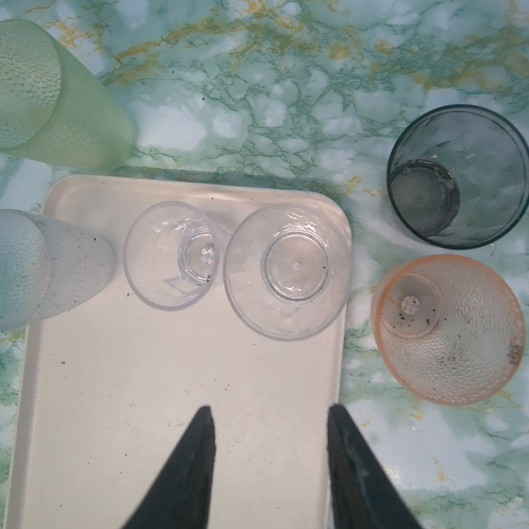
Tell me: which way should the gripper move sideways to avoid the pale green tumbler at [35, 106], left or right?
Answer:
right
Which way must the tray at [125, 365] move, left or right in the image, to line up with the gripper?
Answer:
right
As seen in this image, should the gripper go down or up to get clear of the pale green tumbler?
Answer:
down
